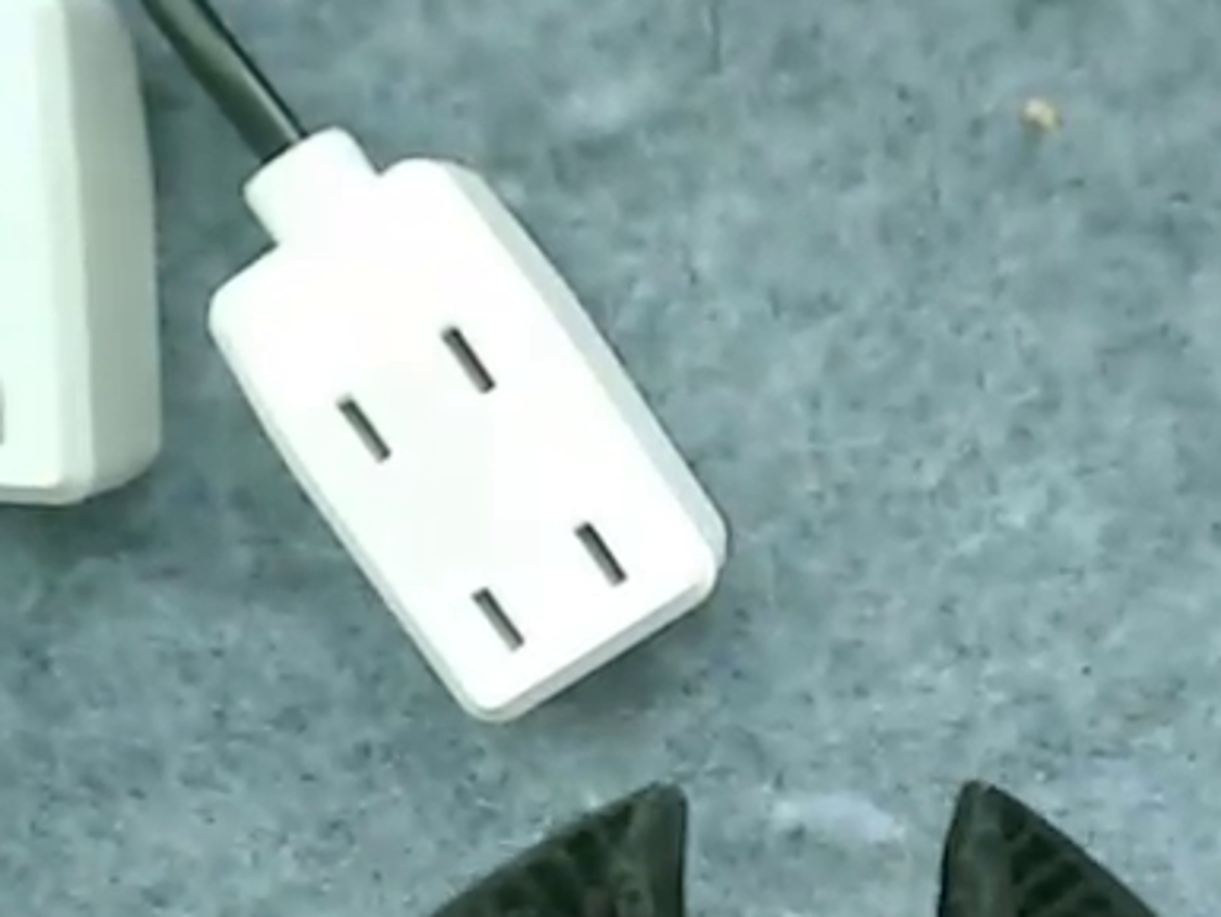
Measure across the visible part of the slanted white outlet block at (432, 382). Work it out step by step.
Physical span: about 5.7 cm
Endpoints: (280, 159), (617, 654)
Span in pixels = sqrt((617 - 280)^2 + (654 - 159)^2) = 599 px
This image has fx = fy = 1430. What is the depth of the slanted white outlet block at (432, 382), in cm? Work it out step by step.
Distance = focal length * physical span / span in pixels = 1430 * 5.7 / 599 = 13.6 cm
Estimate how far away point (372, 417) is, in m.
0.133
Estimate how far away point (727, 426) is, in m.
0.152
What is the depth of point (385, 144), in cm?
14.7
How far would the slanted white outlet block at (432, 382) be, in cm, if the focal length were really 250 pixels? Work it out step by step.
Distance = focal length * physical span / span in pixels = 250 * 5.7 / 599 = 2.4 cm
